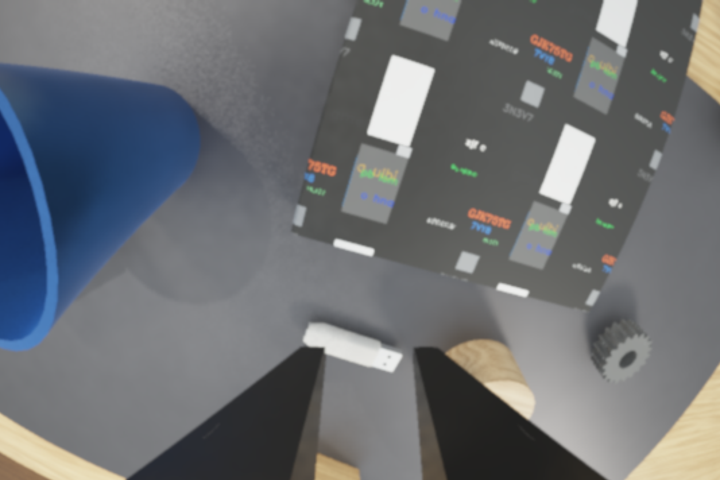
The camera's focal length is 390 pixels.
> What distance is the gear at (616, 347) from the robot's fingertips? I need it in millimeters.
166
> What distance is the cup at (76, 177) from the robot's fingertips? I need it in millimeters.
77
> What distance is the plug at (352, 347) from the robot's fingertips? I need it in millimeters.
92
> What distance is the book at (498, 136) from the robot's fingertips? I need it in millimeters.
89
